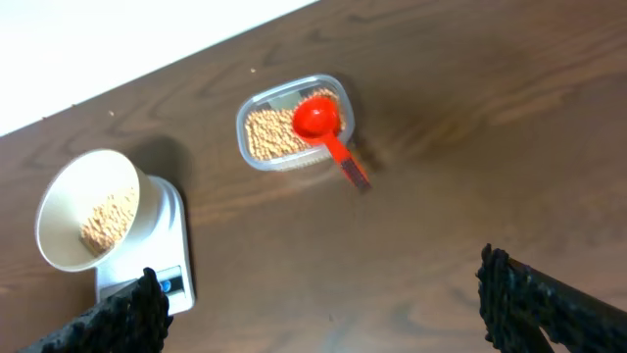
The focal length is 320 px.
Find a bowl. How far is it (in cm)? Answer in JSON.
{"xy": [101, 173], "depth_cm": 48.7}
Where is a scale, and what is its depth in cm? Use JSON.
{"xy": [162, 253], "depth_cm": 47.0}
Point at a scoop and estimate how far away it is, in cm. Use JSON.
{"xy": [316, 126], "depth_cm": 44.1}
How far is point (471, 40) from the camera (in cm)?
48.6
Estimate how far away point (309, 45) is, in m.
0.561
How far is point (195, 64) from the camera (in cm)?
61.5
